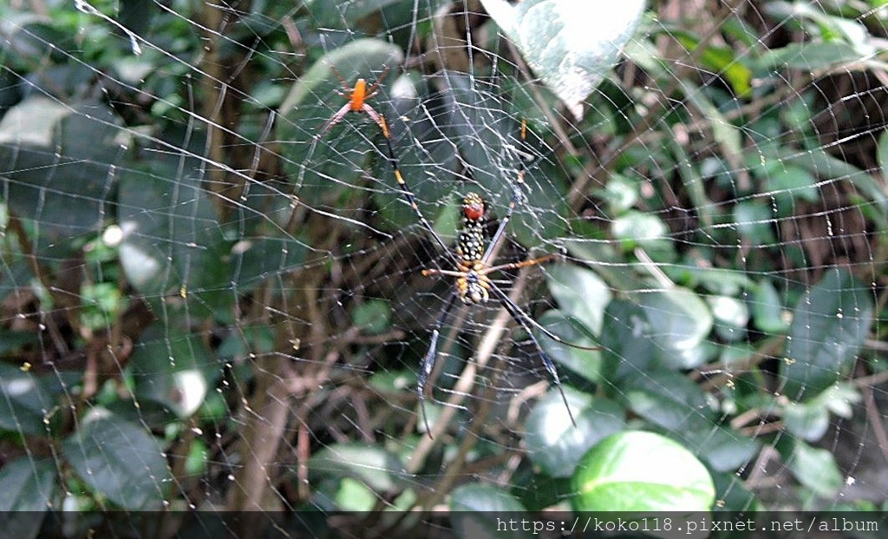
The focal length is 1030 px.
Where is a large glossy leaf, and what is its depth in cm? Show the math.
Position in the image: (640, 476)
Edge pixels: (575, 473), (711, 480)
Size in pixels = √((711 - 575)² + (480 - 473)²) = 136 px
Physical size ≈ 5.2 cm
Distance = focal length · physical size / size in pixels = 1030 · 5.2 / 136 = 39.4 cm
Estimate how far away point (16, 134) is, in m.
0.383
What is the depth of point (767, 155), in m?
0.477
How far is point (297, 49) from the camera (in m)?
0.418
